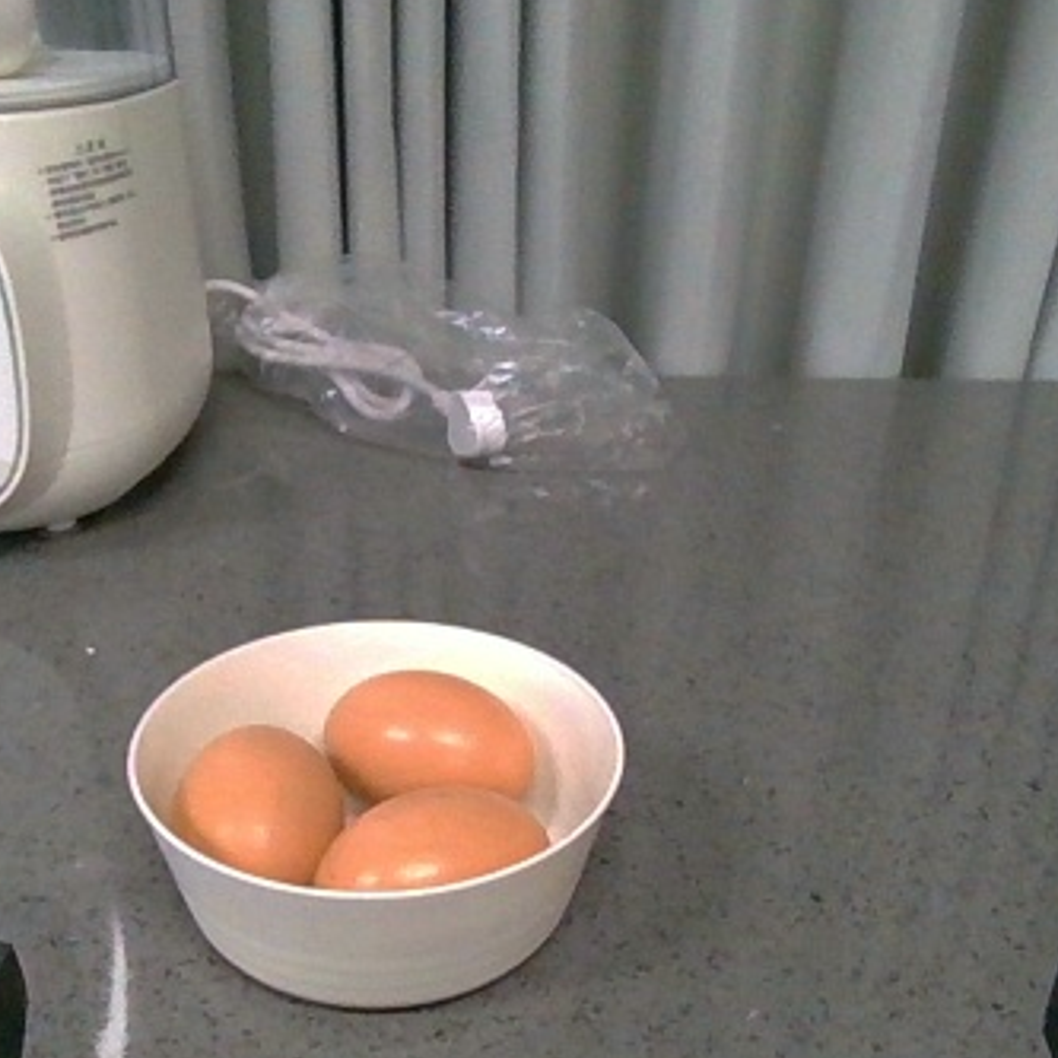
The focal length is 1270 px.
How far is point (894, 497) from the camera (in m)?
0.565
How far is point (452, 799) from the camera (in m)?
0.293
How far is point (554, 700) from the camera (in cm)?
33.4
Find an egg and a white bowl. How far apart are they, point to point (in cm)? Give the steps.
Egg: at (440, 834), depth ≈ 28.0 cm
White bowl: at (319, 945), depth ≈ 27.4 cm
Gap in the image plane ≈ 3.5 cm
Depth gap = 28.0 − 27.4 = 0.6 cm
Straight-line distance = √(gap in the image plane² + depth gap²) = √(3.5² + 0.6²) = 3.6 cm
